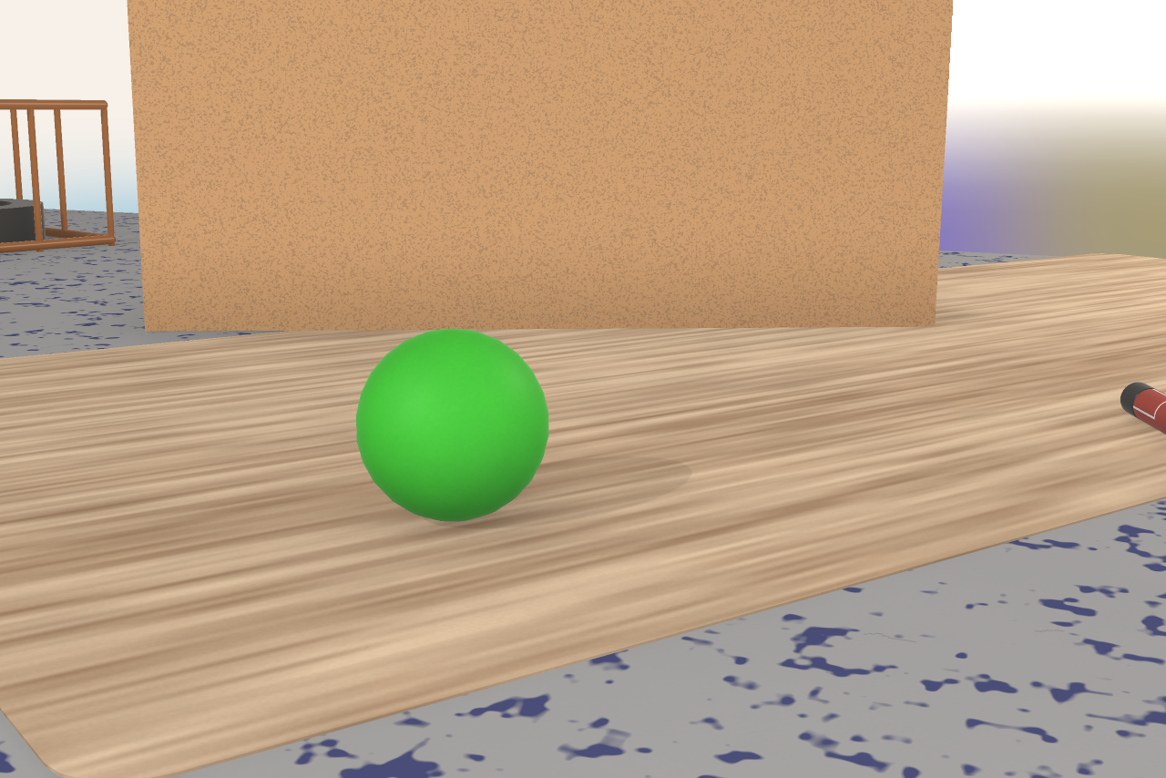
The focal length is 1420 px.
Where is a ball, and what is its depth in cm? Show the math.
Location: (452, 424)
Edges: (452, 329), (452, 521)
Apparent size = 521 − 329 = 192 px
Real size ≈ 3.8 cm
Depth = focal length × real size ÷ apparent size = 1420 × 3.8 ÷ 192 = 28.1 cm
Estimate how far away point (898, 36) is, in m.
0.53
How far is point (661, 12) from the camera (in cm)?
51.9
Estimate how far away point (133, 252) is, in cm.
79.5
